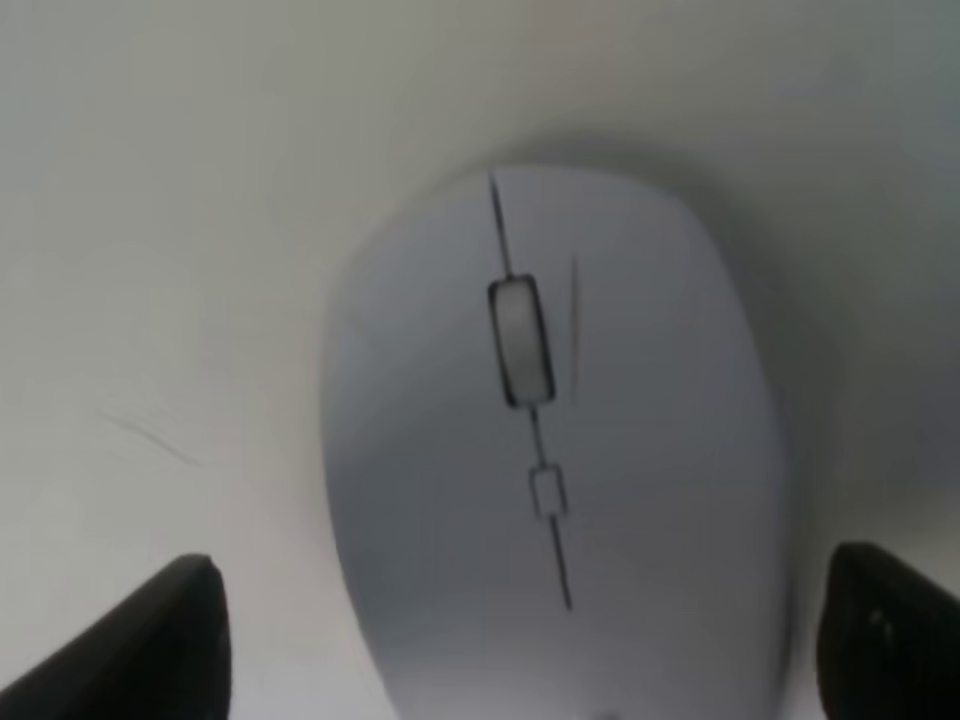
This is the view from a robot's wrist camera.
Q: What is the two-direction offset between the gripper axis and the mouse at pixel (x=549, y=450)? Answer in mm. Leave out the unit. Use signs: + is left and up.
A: -5, 19
